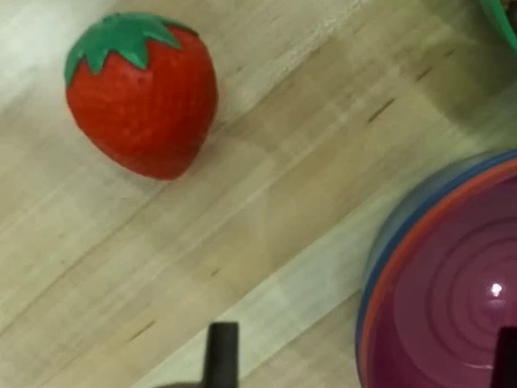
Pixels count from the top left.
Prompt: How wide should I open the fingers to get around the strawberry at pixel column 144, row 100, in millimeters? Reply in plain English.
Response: Side to side, the width of the strawberry at pixel column 144, row 100 is about 45 millimeters.

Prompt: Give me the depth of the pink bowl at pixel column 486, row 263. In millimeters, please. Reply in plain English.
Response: Along the camera's viewing axis, the pink bowl at pixel column 486, row 263 is 239 millimeters out.

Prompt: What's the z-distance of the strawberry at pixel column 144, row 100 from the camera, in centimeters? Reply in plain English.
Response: The strawberry at pixel column 144, row 100 sits 18.4 centimeters from the camera.

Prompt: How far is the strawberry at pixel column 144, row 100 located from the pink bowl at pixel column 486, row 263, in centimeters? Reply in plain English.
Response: The 3D distance between the strawberry at pixel column 144, row 100 and the pink bowl at pixel column 486, row 263 comes to 13.4 centimeters.

